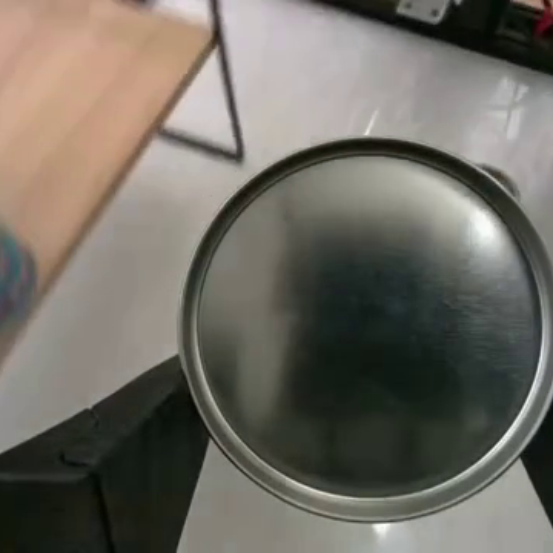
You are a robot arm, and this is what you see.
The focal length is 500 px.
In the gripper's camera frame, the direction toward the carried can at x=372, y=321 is up.
